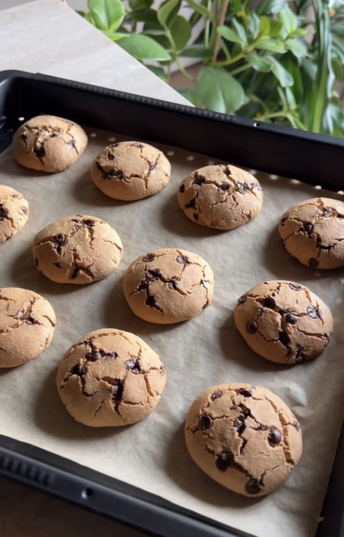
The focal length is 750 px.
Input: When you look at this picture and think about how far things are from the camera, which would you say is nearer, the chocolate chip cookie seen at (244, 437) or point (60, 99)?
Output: The chocolate chip cookie seen at (244, 437) is closest.
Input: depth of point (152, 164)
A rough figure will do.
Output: That's 0.63 m.
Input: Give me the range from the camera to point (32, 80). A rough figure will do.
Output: Somewhere near 0.67 m.
